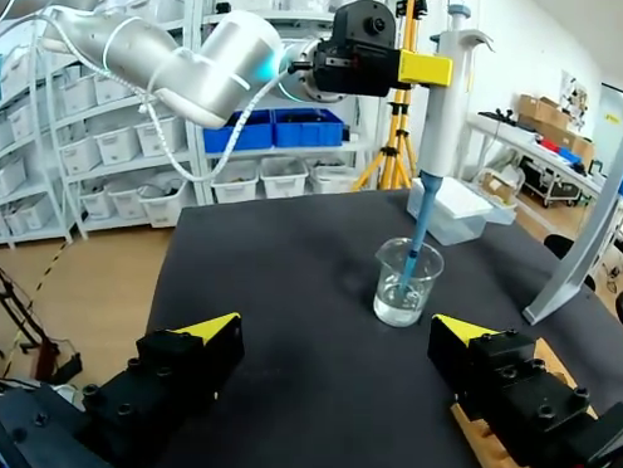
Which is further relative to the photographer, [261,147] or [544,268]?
[261,147]

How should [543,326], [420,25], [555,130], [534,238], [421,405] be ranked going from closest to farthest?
[421,405] < [543,326] < [534,238] < [420,25] < [555,130]

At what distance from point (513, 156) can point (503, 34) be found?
1.493 metres

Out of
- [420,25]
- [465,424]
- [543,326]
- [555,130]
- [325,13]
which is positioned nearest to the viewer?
[465,424]

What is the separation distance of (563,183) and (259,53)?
347.9 cm

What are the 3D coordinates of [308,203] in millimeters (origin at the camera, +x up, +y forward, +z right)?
(59, 504, -6)

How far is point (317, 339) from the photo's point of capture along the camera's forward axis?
0.268 m

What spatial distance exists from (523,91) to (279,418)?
12.144 ft

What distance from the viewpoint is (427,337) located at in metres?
0.261

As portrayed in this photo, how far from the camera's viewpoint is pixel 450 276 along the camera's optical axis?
1.116 feet

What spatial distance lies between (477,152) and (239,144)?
2.447m

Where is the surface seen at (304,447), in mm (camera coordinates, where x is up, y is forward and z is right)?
(-180, 171, -11)

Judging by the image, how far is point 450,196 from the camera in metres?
0.403

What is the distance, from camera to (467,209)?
37.4 centimetres

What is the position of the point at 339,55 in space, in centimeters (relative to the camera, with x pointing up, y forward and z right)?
(16.2, 20.2, 2.2)

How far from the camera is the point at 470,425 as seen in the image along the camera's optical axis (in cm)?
15.7

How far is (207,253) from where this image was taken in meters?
0.378

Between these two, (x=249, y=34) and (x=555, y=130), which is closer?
(x=249, y=34)

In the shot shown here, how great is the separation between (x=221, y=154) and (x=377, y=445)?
161.3 cm

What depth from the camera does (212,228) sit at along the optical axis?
0.433 m

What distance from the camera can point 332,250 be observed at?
1.280 feet

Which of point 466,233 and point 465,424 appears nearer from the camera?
point 465,424

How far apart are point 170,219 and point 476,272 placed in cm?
168.7
